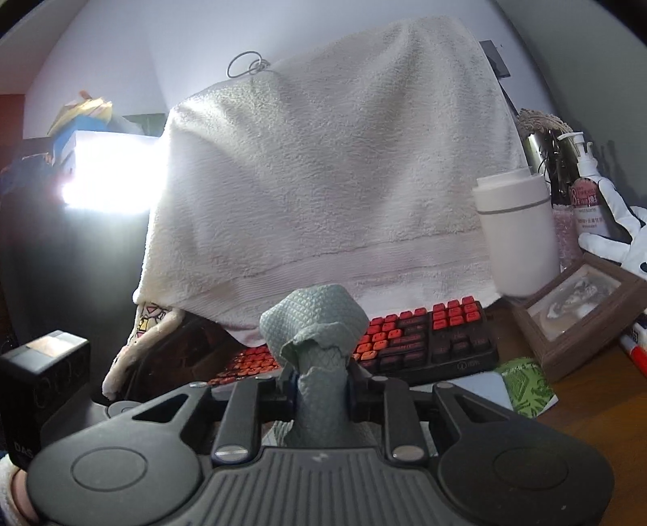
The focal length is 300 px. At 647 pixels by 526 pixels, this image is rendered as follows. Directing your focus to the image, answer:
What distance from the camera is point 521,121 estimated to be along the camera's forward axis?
32.0 centimetres

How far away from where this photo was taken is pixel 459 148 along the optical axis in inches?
12.29

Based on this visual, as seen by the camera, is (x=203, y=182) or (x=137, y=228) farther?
(x=137, y=228)

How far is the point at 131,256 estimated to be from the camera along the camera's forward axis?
1.494 feet

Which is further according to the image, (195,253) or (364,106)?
(195,253)

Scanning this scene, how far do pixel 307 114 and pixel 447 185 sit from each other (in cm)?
19.8

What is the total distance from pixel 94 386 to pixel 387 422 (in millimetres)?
465

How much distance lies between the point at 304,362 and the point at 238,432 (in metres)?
0.051

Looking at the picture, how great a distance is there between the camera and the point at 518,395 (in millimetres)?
179

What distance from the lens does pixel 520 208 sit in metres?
0.237

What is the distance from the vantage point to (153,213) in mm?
373

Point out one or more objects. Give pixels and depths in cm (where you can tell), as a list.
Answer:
- keyboard (424,335): 28.6 cm
- green cloth (319,363): 11.0 cm
- white canister (512,230): 25.3 cm
- white towel (323,182): 36.7 cm
- brown box (583,311)
- pump bottle (587,190)

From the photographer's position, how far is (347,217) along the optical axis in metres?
0.379

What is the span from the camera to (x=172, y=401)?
75mm

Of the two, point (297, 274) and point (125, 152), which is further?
point (125, 152)

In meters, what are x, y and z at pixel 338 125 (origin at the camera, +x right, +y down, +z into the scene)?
(0.023, -0.213, 0.336)

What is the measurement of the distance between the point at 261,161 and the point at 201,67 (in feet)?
1.497

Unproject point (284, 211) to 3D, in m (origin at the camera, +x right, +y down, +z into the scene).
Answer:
(-0.048, -0.112, 0.393)
